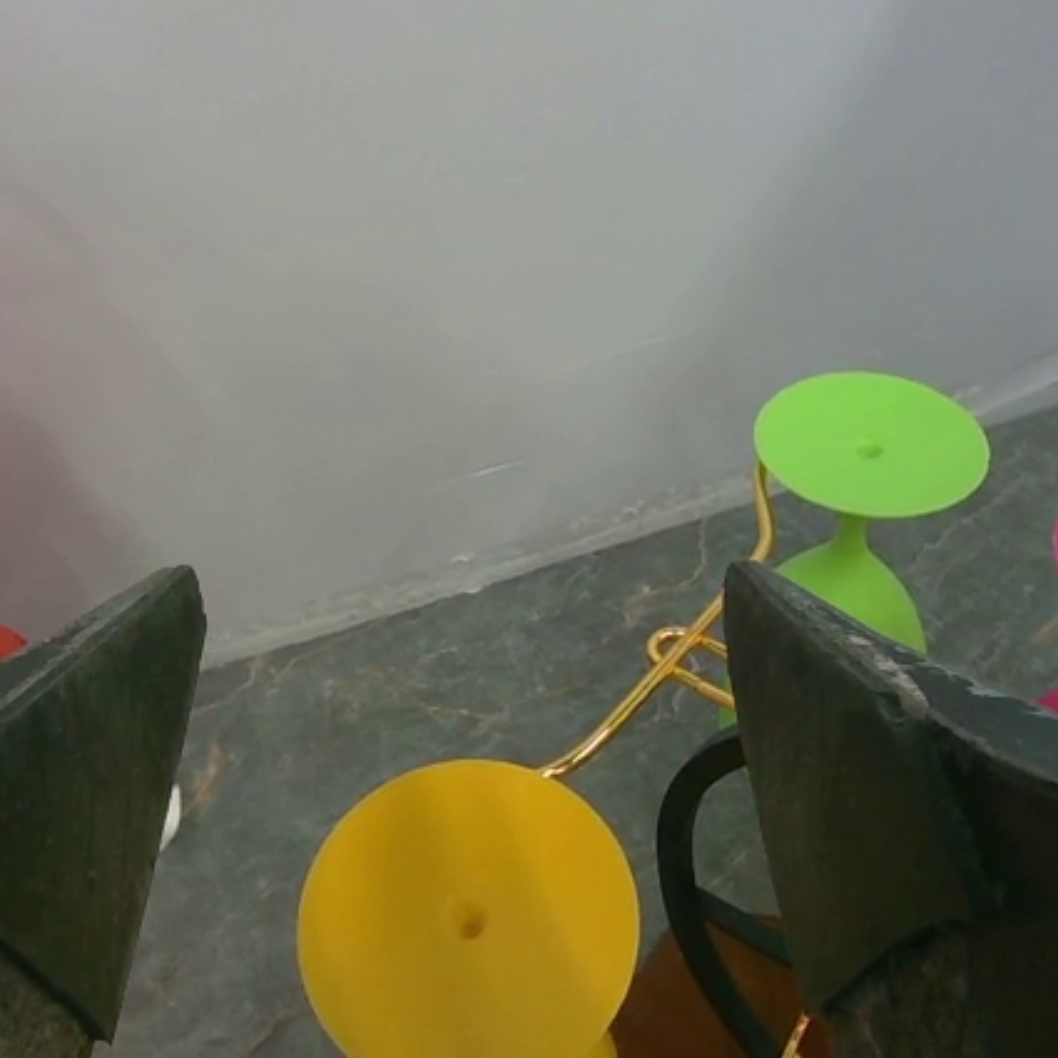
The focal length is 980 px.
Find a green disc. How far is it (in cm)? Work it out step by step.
Pixel: (870, 446)
Edge pixels: (758, 445), (987, 445)
Size in pixels = 987 - 758 = 229 px
True size: about 7.5 cm
Distance = focal length * true size / size in pixels = 980 * 7.5 / 229 = 32.1 cm
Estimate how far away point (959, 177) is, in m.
0.573
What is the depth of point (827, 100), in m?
0.504
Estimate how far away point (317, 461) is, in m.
0.535
